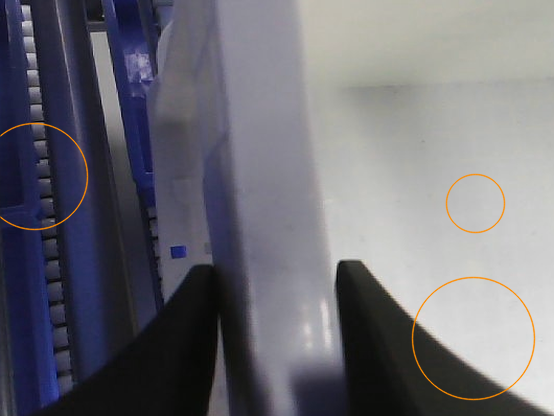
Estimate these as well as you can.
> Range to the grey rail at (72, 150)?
32.9 centimetres.
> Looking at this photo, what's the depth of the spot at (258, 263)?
9.7 centimetres.
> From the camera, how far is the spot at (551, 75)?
34.7 centimetres.
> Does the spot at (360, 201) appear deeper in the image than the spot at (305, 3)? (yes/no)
Yes.
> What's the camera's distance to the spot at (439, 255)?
32.2 centimetres.
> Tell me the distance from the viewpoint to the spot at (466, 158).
33.3 centimetres.
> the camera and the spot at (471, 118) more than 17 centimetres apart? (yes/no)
Yes.
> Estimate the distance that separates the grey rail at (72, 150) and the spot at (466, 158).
25.2 centimetres.
